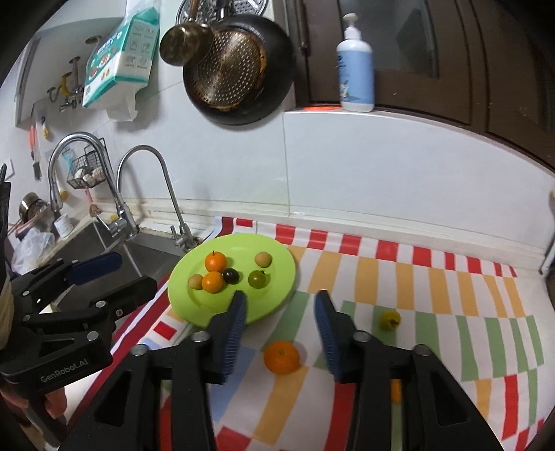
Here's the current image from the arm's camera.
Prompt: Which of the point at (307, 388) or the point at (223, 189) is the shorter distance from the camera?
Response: It's the point at (307, 388).

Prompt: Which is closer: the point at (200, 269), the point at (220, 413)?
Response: The point at (220, 413), it seems.

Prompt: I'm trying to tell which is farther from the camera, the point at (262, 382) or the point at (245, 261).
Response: the point at (245, 261)

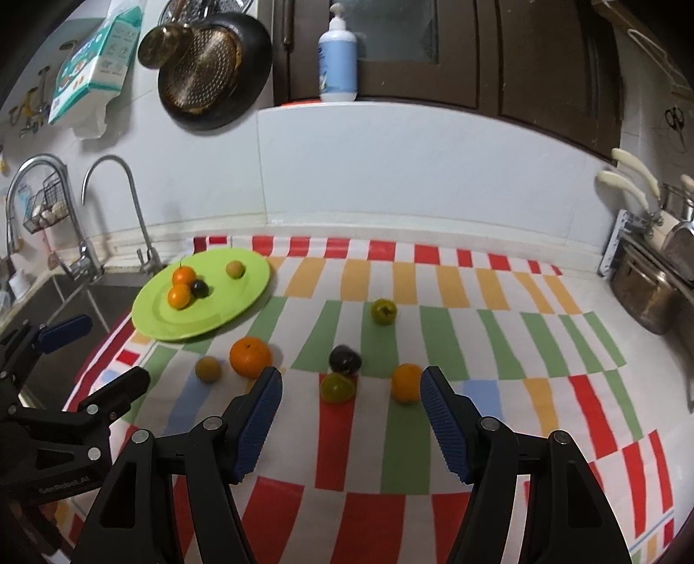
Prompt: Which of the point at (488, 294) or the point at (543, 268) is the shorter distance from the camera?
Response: It's the point at (488, 294).

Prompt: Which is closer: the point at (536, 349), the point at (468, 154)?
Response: The point at (536, 349), it seems.

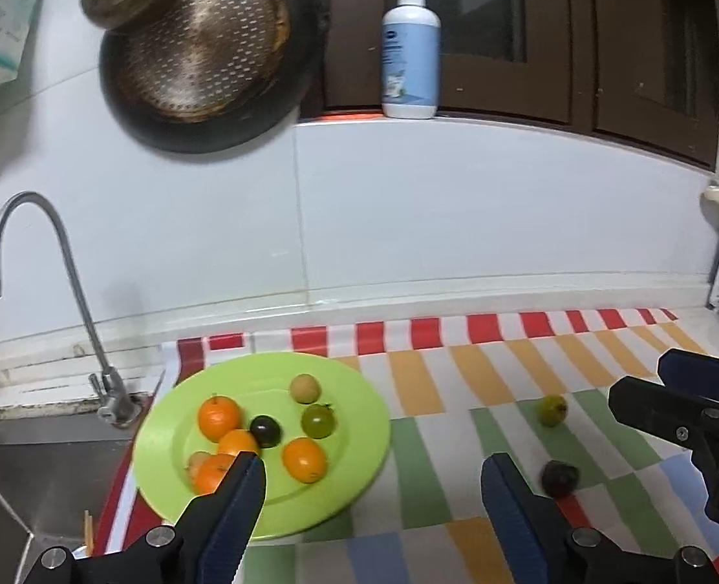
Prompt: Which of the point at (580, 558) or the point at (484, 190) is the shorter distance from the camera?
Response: It's the point at (580, 558).

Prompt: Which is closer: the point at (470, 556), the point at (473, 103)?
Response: The point at (470, 556), it seems.

